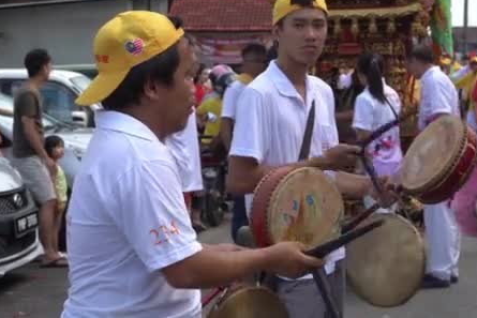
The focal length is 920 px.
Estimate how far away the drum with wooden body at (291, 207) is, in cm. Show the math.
Opposite edges: (251, 207), (344, 207)
Actual span ≈ 31.0 cm
Apparent span = 344 - 251 = 93 px
Depth = focal length × actual span / apparent span = 920 × 31.0 / 93 = 306.7 cm
